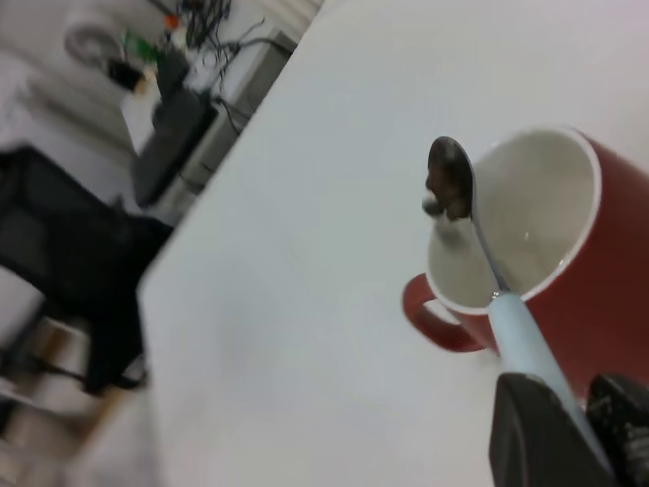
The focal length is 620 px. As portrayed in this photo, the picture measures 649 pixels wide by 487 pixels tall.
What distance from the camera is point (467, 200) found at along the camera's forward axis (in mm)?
205

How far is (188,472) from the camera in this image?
497mm

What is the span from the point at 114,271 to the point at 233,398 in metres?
1.710

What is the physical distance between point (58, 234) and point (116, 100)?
0.764 metres

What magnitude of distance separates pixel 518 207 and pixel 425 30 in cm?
32.8

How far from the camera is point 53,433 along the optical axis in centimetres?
235.8

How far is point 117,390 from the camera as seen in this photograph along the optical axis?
203.8 cm

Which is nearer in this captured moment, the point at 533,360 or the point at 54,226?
the point at 533,360

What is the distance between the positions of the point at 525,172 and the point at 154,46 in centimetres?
213.6

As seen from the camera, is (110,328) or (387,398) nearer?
(387,398)

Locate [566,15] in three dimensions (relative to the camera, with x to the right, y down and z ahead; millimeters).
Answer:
(155, -147, 391)

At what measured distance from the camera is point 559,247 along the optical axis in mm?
247

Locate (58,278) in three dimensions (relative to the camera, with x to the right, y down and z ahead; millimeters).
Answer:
(-891, 101, 2129)

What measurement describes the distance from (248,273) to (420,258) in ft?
0.769

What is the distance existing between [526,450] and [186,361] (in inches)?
21.28

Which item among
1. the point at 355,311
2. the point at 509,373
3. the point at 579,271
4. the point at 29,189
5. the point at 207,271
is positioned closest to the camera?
the point at 509,373

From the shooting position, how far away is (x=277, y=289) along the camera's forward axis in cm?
53.1

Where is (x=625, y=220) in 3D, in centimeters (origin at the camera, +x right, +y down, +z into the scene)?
(9.9, -0.9, 20.2)

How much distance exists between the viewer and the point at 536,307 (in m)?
0.204

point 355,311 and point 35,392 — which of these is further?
point 35,392

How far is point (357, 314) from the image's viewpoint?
42.5cm

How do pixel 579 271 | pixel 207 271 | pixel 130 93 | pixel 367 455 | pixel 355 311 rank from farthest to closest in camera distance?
pixel 130 93 > pixel 207 271 > pixel 355 311 > pixel 367 455 > pixel 579 271

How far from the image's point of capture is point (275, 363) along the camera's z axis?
1.562 ft
